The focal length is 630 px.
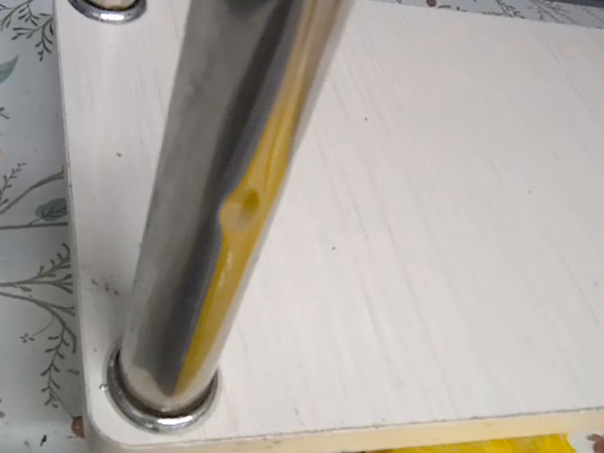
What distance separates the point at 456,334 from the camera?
20.5cm

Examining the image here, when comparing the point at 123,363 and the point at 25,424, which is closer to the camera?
the point at 123,363

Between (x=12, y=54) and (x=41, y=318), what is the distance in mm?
148

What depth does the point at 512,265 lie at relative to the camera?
234mm

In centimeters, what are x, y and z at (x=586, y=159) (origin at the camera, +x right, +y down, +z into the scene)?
(11.4, -2.2, 29.0)

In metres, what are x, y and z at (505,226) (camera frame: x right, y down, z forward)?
(0.071, 0.003, 0.246)

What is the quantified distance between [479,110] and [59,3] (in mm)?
173

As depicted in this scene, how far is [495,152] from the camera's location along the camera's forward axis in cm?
27.3

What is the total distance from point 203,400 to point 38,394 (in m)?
0.086

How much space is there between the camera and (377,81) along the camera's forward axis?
278 millimetres

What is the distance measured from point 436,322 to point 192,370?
0.093m

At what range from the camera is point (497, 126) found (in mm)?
285

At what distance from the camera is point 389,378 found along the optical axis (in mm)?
186

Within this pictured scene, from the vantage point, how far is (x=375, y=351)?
7.48 inches

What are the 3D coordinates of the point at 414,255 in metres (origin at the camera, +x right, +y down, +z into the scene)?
(0.036, 0.011, 0.222)

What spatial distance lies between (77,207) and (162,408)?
69 mm

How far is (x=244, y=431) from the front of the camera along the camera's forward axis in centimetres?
15.8

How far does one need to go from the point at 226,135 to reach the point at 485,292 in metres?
0.148

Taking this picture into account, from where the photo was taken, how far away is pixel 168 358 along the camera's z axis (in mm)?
137

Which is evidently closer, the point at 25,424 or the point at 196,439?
the point at 196,439
